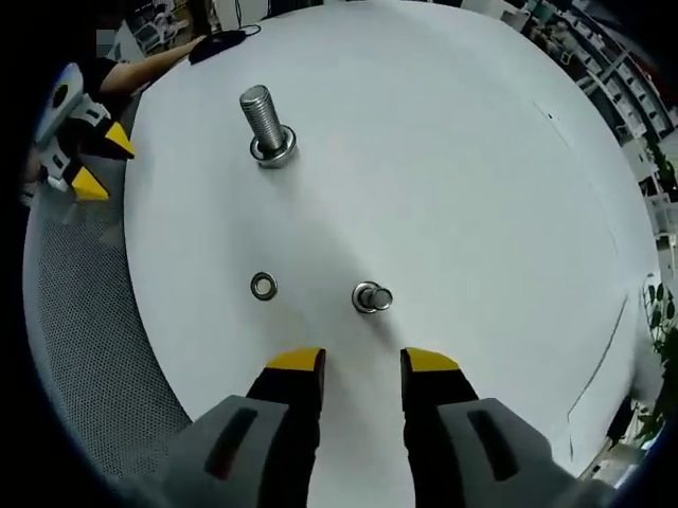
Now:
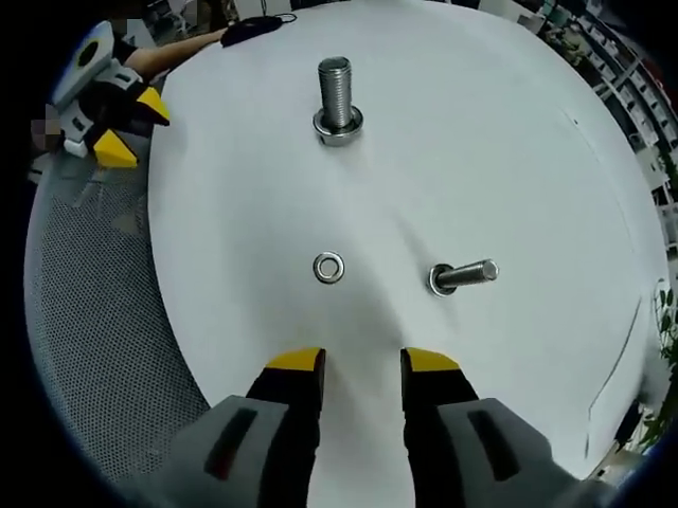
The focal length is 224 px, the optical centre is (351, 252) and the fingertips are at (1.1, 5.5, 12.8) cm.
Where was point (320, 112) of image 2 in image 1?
[255, 138]
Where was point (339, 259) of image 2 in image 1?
[272, 278]
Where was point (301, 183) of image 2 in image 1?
[242, 207]
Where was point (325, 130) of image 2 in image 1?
[260, 155]
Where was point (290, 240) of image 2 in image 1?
[233, 262]
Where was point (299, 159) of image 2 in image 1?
[241, 182]
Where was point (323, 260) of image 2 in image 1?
[259, 279]
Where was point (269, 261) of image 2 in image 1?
[217, 281]
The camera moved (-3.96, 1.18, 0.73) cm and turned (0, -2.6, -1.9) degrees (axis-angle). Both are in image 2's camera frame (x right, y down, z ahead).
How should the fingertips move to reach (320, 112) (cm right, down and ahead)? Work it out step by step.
Same point in image 1: (255, 138)
Lens distortion: too large to triangulate
Depth ~ 14.5 cm
Right of the camera ~ -2.4 cm
Down from the camera ~ -10.7 cm
From the fingertips = (right, down, depth) - fingertips = (-2.4, -10.7, 14.5) - (1.1, 5.5, 12.8) = (-3.5, -16.2, 1.7) cm
Is that point where the fingertips would close? no
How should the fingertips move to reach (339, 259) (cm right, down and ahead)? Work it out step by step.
Same point in image 1: (272, 278)
Lens distortion: small
With the camera's turn undone = (272, 278) rotated by (0, 2.6, 1.9) degrees = (282, 275)
Parallax in x = 282 - 339 = -57 px
Pixels from centre = 282 - 351 = -69 px
Depth = (focal length * move right - pixels from centre * move ahead) / parallax = (224 * (-3.96) - (-69) * 0.73) / (-57) = (-887.04 - (-50.37)) / (-57) = -836.67 / (-57) = 14.7 cm
Right of the camera = (x - centre x) * depth / focal length = (339 - 351) * 14.7 / 224 = -0.8 cm
Down from the camera = (y - centre y) * depth / focal length = (259 - 252) * 14.7 / 224 = 0.5 cm
From the fingertips = (right, down, depth) - fingertips = (-0.8, 0.5, 14.7) - (1.1, 5.5, 12.8) = (-1.9, -5.0, 1.9) cm
Is that point where the fingertips would close? no
